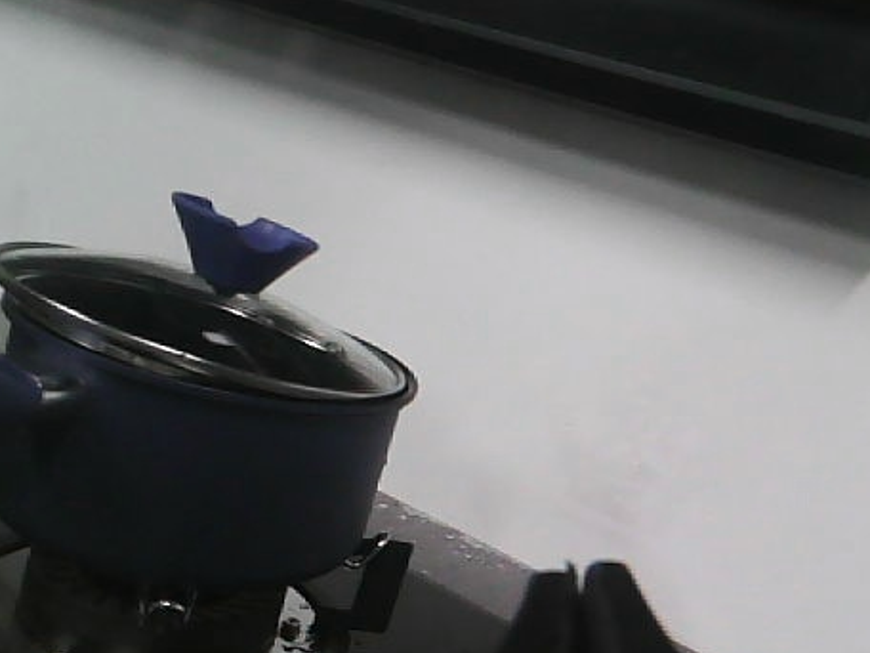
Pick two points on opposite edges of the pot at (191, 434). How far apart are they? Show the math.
Actual size ≈ 14.3 cm
Opposite edges: (119, 578), (234, 224)
Size in pixels = √((234 − 119)² + (578 − 224)²) = 372 px
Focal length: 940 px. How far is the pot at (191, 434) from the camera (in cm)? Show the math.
Depth = focal length × actual size / size in pixels = 940 × 14.3 / 372 = 36.1 cm
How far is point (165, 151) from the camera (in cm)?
75.3
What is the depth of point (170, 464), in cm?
33.1
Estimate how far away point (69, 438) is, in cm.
32.7
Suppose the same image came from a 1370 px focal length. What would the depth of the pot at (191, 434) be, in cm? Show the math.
Depth = focal length × actual size / size in pixels = 1370 × 14.3 / 372 = 52.7 cm
